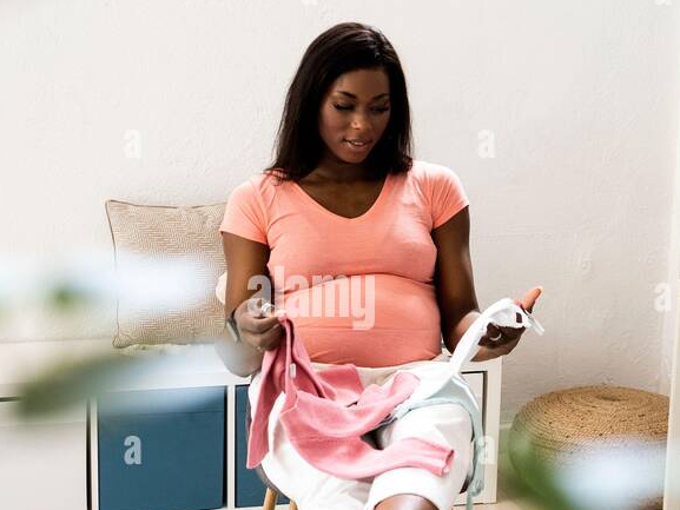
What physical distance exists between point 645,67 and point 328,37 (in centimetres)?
138

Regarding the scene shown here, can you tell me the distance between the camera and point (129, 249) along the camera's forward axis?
117 inches

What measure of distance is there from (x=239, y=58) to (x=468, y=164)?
0.59m

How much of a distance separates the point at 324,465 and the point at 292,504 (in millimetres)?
161

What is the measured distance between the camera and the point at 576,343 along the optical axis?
3.35 metres

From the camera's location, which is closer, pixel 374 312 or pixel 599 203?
pixel 374 312

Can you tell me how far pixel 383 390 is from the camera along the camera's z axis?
2086 millimetres

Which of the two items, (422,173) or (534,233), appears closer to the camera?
(422,173)

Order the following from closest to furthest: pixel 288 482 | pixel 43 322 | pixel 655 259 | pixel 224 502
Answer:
pixel 43 322 → pixel 288 482 → pixel 224 502 → pixel 655 259

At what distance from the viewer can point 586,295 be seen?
131 inches

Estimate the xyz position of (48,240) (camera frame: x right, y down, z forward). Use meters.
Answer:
(-0.62, -0.03, 2.89)

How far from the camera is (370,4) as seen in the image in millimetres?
3069

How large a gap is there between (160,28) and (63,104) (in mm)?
269

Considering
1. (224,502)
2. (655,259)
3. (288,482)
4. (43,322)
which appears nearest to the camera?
(43,322)

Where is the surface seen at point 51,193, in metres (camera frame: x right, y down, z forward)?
(-0.62, -0.13, 2.92)

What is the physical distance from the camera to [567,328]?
3331 millimetres

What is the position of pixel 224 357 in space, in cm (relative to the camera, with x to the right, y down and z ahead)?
(-19, 17, 220)

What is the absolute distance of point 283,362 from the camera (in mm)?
2029

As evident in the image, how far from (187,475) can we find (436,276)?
2.84ft

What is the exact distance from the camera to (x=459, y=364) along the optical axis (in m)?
1.73

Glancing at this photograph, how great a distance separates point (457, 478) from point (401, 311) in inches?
11.0

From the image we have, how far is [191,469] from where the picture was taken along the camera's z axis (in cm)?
279

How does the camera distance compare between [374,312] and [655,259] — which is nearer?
[374,312]
